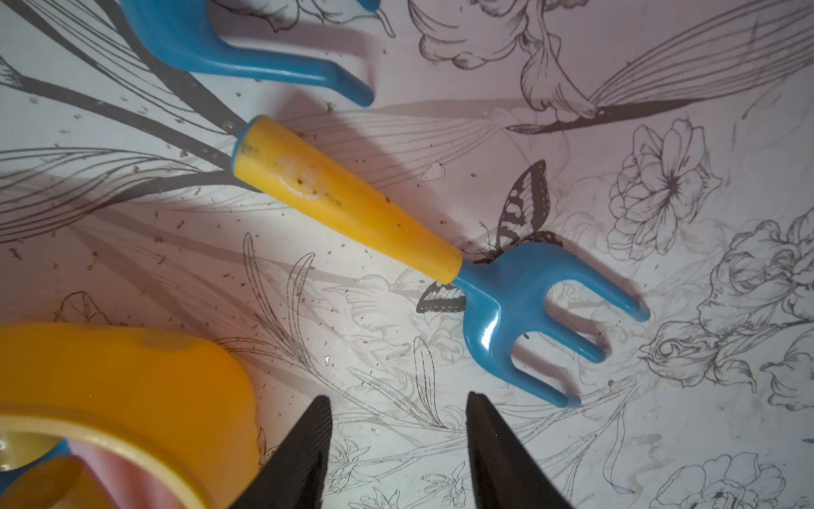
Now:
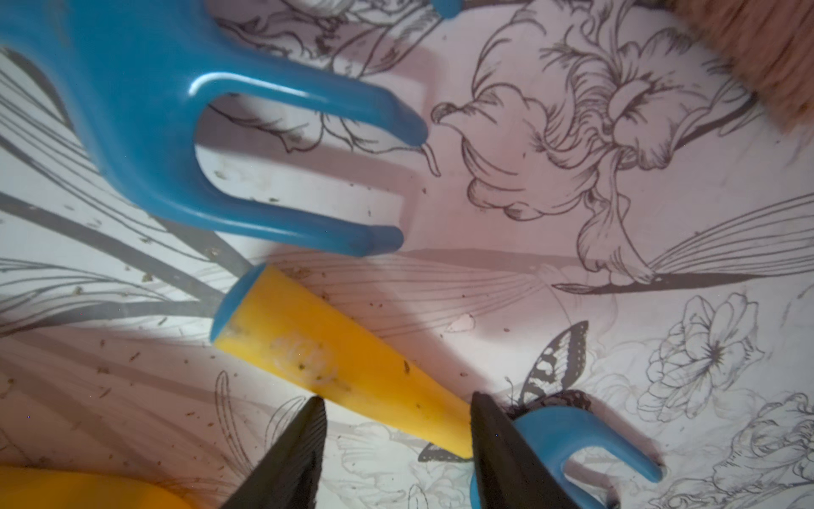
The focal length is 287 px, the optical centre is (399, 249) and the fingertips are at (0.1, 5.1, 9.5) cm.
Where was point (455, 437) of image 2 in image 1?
[438, 263]
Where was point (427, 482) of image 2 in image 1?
[428, 334]
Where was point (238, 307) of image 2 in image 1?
[249, 135]
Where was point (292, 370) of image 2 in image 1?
[293, 184]
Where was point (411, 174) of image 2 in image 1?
[371, 38]
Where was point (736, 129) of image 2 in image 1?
out of view
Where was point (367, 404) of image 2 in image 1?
[356, 220]
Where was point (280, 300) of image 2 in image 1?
[279, 133]
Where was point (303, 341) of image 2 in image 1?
[299, 161]
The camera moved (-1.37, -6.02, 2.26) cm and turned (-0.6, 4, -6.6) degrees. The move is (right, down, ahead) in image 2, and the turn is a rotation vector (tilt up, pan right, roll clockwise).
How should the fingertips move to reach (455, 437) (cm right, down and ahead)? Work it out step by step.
In image 1: (438, 263)
Lens distortion: small
Corrected for the turn = (438, 263) rotated by (0.6, -4, 6.6) degrees = (416, 263)
Disparity in y = 263 - 437 = -174 px
Pixels from centre = 263 - 249 = 14 px
Depth = (focal length · move down - pixels from centre · move ahead) / disparity = (287 · (-6.02) - 14 · 2.26) / (-174) = (-1727.74 - 31.64) / (-174) = -1759.38 / (-174) = 10.1 cm
Right of the camera ≈ 2.0 cm
Down from the camera ≈ 6.2 cm
From the fingertips = (right, down, depth) - fingertips = (2.0, 6.2, 10.1) - (0.1, 5.1, 9.5) = (1.9, 1.1, 0.6) cm
If I closed now, would that point be between the fingertips? maybe
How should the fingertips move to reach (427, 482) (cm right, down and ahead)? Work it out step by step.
In image 1: (428, 334)
Lens distortion: small
Corrected for the turn = (428, 334) rotated by (0.6, -4, 6.6) degrees = (398, 332)
Disparity in y = 332 - 482 = -150 px
Pixels from centre = 332 - 249 = 83 px
Depth = (focal length · move down - pixels from centre · move ahead) / disparity = (287 · (-6.02) - 83 · 2.26) / (-150) = (-1727.74 - 187.58) / (-150) = -1915.32 / (-150) = 12.8 cm
Right of the camera ≈ 1.3 cm
Down from the camera ≈ 9.7 cm
From the fingertips = (right, down, depth) - fingertips = (1.3, 9.7, 12.8) - (0.1, 5.1, 9.5) = (1.2, 4.6, 3.3) cm
If I closed now, would that point be between the fingertips? no
